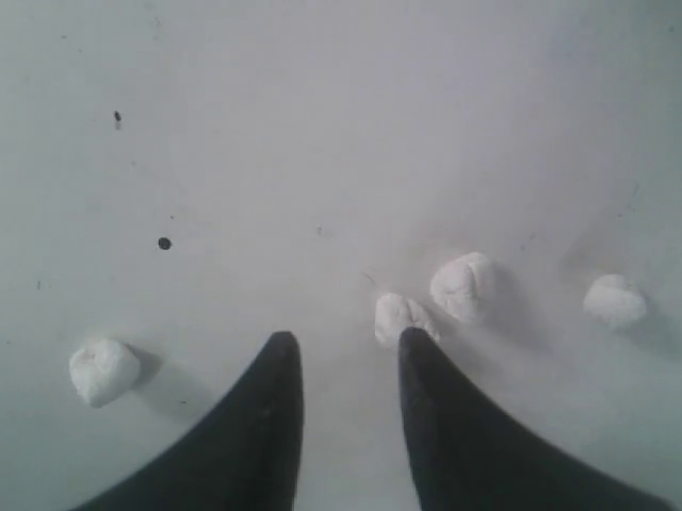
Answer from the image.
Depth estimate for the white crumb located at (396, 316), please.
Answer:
Approximately 184 millimeters.
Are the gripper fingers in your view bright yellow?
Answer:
No, they're dark, nearly black.
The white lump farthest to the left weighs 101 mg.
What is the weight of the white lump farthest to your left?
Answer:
101 mg
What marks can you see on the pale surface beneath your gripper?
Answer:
Small dark specks
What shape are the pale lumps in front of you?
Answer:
Roughly round and irregular
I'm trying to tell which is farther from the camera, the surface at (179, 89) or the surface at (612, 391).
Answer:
Probably the surface at (612, 391).
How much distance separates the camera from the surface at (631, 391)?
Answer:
It's about 202 millimeters away.
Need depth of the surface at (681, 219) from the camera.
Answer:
Looks like 180 millimeters.
